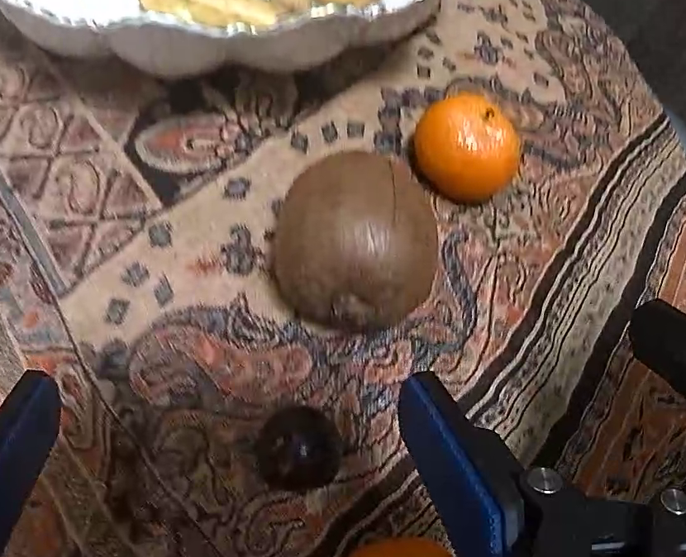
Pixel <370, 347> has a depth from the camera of 18.3 centimetres.
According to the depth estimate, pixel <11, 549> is 12.3 centimetres from the camera.
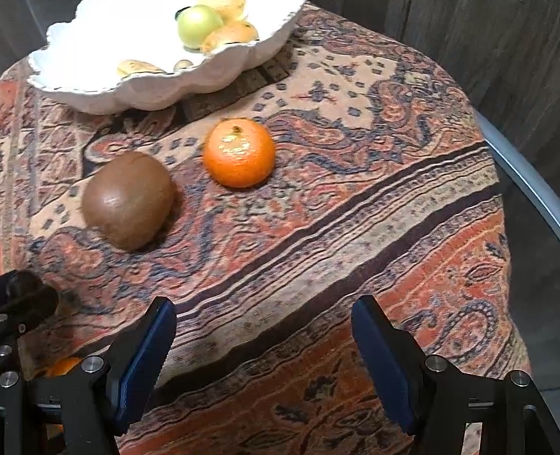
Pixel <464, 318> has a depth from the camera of 16.1 centimetres.
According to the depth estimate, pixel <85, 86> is 24.6 centimetres from the camera.
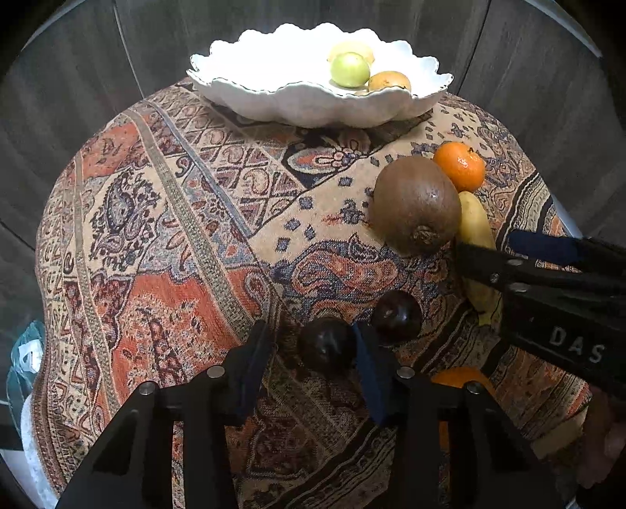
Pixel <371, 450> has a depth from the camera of 9.7 centimetres.
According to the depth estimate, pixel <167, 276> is 13.4 centimetres from the camera.
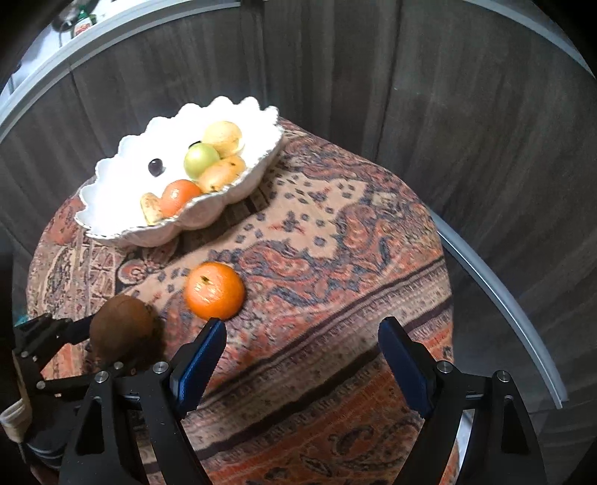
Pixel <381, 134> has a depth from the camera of 30.5 centimetres.
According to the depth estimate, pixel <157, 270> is 20.5 centimetres from the camera.
